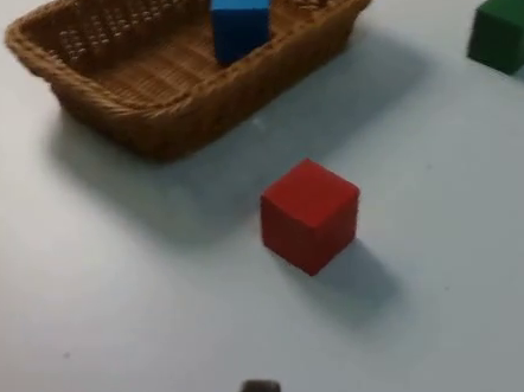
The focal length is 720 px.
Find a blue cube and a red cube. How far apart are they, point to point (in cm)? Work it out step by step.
Blue cube: at (240, 8), depth ≈ 61.2 cm
Red cube: at (311, 206), depth ≈ 46.8 cm
Offset in the image plane ≈ 18.4 cm
Depth offset = 61.2 − 46.8 = 14.4 cm
Distance = √(offset in the image plane² + depth offset²) = √(18.4² + 14.4²) = 23.4 cm
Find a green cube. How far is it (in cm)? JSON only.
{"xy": [511, 20], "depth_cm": 62.8}
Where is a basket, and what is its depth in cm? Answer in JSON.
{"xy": [121, 47], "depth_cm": 66.4}
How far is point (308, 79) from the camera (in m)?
0.655
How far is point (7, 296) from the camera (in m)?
0.486
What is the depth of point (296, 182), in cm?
48.4
